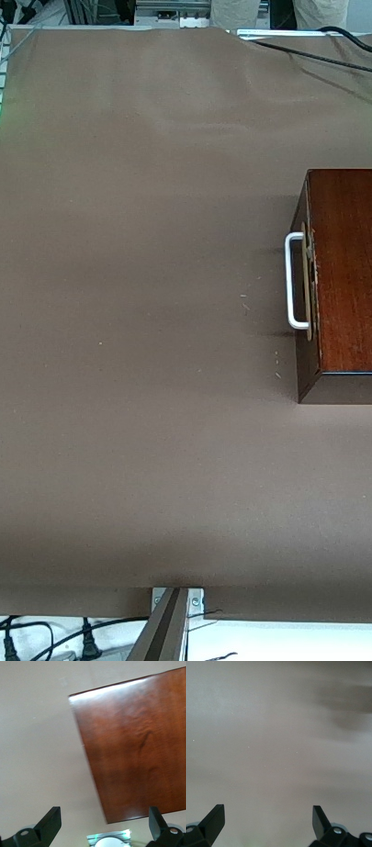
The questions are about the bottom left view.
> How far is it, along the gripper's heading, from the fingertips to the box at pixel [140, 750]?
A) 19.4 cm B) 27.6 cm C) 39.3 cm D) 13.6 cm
A) 19.4 cm
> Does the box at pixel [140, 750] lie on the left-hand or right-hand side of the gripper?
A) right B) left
A) right
